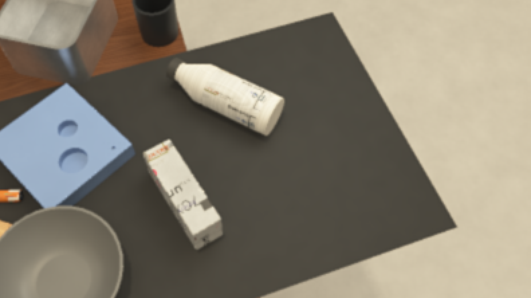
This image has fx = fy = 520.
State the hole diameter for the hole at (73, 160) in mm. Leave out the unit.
36
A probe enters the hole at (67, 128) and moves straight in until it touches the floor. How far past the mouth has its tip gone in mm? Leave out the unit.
13
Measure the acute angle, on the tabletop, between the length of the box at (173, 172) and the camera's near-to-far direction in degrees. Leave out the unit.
38
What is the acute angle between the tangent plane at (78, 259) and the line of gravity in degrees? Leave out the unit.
88
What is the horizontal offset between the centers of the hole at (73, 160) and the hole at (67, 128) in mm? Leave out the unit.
48
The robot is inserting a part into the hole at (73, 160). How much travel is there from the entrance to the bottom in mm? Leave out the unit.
13
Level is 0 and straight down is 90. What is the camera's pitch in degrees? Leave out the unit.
61
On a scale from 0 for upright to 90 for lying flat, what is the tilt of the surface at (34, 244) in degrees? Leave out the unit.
46
